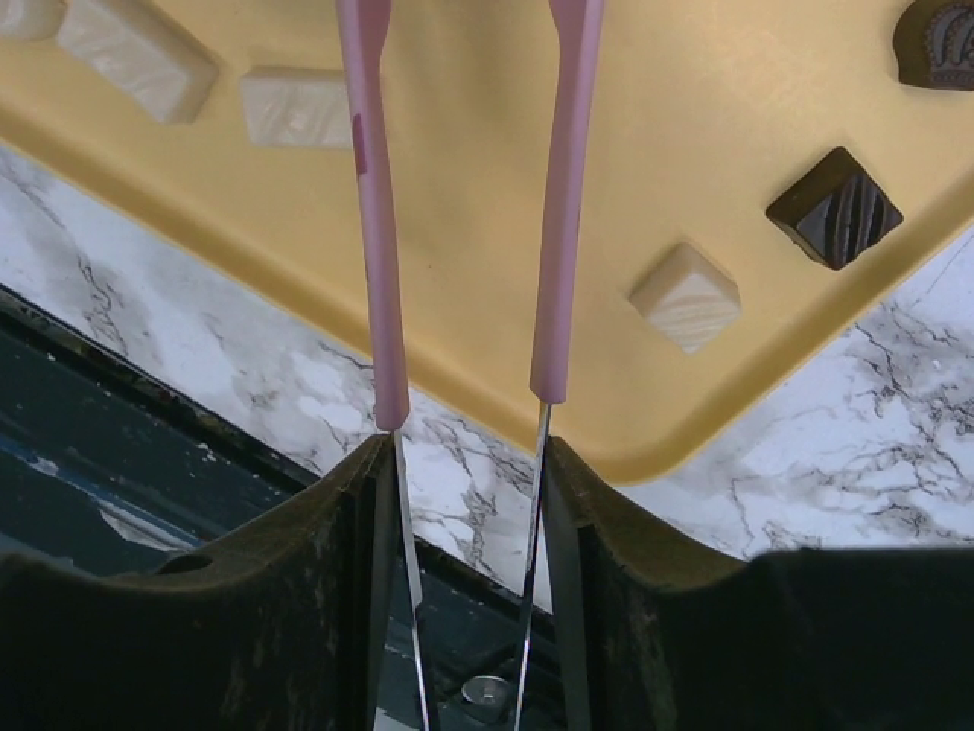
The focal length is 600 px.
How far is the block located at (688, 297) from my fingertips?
8.8 cm
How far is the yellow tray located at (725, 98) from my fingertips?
12.3 cm
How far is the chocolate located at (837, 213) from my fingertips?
12.4 cm
